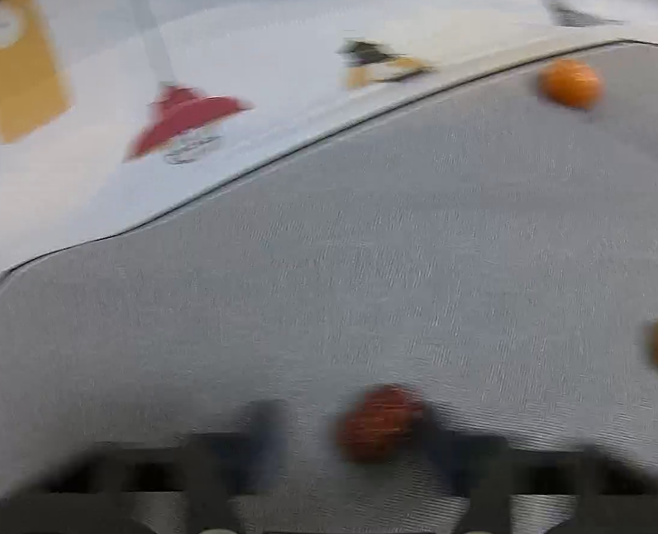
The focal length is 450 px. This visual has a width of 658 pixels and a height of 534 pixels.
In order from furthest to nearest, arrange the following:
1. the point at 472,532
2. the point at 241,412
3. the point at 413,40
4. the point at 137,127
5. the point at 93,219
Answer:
the point at 413,40
the point at 137,127
the point at 93,219
the point at 241,412
the point at 472,532

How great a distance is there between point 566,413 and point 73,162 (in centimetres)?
30.6

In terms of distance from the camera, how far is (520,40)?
0.299 metres

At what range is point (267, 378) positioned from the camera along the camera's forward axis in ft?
0.552

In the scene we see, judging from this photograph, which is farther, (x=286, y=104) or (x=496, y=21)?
(x=496, y=21)

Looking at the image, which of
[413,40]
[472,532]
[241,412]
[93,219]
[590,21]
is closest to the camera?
[472,532]

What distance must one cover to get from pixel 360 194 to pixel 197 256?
8.5cm

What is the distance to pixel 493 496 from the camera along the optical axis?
0.224ft

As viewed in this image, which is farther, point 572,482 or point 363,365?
point 363,365

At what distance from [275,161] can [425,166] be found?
0.081 meters

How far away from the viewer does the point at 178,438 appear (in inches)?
6.10

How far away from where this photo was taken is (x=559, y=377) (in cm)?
15.7

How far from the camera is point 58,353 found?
0.179m

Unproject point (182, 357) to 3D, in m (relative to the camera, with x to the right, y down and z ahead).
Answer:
(-0.061, 0.037, 0.176)

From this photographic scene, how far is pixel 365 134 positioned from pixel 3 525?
24.0 cm

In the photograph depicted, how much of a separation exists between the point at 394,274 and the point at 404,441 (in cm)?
7.3

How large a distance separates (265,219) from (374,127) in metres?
0.087

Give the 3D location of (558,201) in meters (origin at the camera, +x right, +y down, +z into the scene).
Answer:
(0.119, -0.037, 0.210)

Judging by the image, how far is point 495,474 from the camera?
0.251 ft

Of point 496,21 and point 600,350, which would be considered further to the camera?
point 496,21

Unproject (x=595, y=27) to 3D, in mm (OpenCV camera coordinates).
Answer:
(243, -232, 318)

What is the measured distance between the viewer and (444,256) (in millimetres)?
195

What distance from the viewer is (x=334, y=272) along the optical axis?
7.65 inches
